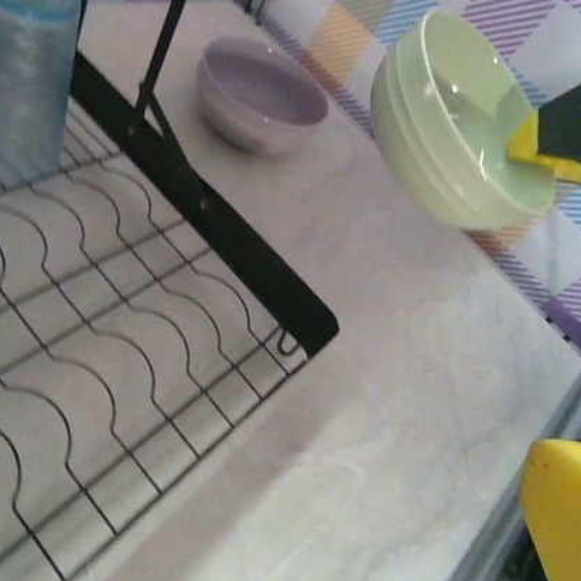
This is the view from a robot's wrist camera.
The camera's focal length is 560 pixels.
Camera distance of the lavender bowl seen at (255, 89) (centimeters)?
68.1 cm
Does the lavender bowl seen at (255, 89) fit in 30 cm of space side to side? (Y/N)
Y
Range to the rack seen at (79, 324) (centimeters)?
39.8 cm
